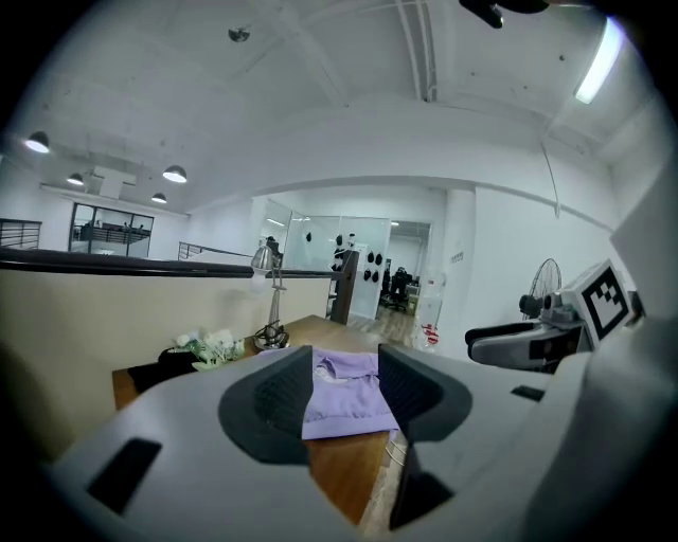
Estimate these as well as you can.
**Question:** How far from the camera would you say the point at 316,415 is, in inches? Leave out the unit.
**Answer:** 11.1

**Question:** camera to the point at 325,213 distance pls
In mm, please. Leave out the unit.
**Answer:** 4157

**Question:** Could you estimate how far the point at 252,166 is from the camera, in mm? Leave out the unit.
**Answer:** 2556

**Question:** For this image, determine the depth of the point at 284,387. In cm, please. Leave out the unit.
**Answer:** 6.5

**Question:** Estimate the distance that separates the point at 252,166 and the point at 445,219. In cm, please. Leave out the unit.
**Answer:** 408.7

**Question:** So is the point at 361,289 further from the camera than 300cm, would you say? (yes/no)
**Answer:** yes

